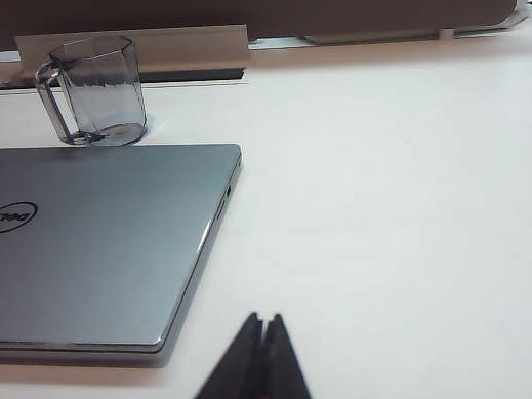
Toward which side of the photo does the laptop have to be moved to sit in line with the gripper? Right.
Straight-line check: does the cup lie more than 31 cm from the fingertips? Yes.
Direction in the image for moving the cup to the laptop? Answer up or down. Down.
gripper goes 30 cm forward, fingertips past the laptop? Yes.
